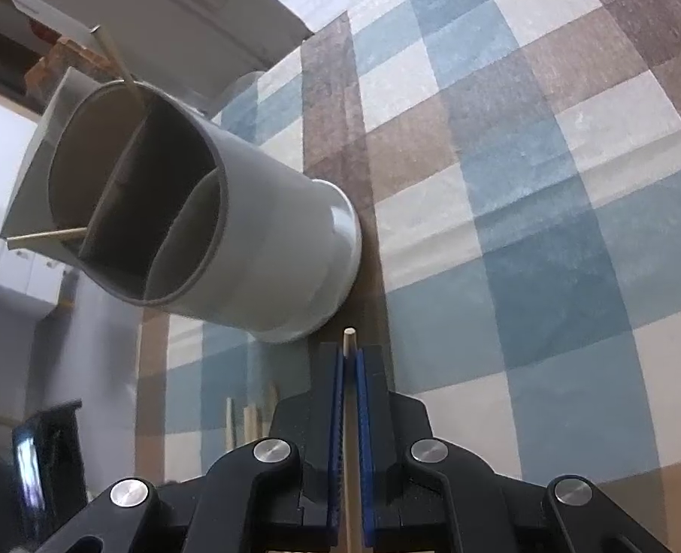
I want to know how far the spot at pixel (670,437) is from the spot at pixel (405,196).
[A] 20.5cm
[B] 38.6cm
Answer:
[A] 20.5cm
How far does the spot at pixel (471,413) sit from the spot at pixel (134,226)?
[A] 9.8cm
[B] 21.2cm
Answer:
[B] 21.2cm
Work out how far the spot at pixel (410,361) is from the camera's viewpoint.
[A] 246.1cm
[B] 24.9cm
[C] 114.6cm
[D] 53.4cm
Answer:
[B] 24.9cm
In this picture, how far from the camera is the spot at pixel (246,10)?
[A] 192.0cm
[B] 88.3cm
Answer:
[B] 88.3cm
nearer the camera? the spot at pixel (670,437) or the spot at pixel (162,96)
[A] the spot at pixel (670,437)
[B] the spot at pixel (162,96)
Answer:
[A] the spot at pixel (670,437)
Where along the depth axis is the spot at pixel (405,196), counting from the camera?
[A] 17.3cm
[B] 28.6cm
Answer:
[B] 28.6cm
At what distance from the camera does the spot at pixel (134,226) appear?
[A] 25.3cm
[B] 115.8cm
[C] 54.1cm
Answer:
[A] 25.3cm
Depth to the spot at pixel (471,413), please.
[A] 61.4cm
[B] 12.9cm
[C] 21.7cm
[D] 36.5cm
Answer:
[C] 21.7cm
